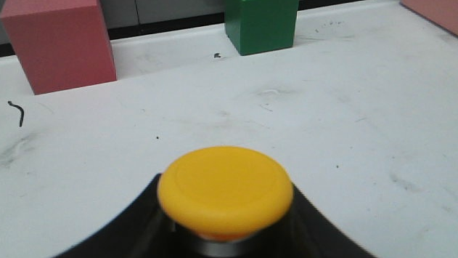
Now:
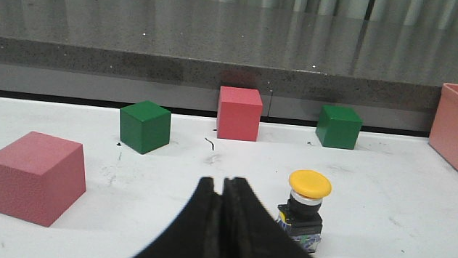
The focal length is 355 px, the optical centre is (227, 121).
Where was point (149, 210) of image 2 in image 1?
out of view
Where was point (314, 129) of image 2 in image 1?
[222, 27]
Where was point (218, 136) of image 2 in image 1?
[35, 91]
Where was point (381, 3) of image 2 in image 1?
out of view
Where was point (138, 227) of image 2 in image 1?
out of view
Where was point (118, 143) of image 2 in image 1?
out of view
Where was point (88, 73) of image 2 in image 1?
out of view
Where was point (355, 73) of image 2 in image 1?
out of view
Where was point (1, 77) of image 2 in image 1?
out of view
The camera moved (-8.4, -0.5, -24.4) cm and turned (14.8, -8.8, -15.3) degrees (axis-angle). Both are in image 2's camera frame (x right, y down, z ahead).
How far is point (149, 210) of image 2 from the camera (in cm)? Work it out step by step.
In image 1: out of view, so can't triangulate
Estimated depth ≈ 37.3 cm
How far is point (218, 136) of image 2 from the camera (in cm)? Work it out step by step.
In image 1: (35, 91)
Lens distortion: small
Without the rotation = (35, 91) rotated by (-14.8, 8.8, 15.3) degrees = (103, 142)
Disparity in x = 103 - 218 = -115 px
Pixels from centre = 103 - 227 = -124 px
Depth = (focal length × move right - pixels from centre × move ahead) / disparity = (355 × (-8.4) - (-124) × (-24.4)) / (-115) = (-2982 - 3025.6) / (-115) = -6007.6 / (-115) = 52.2 cm
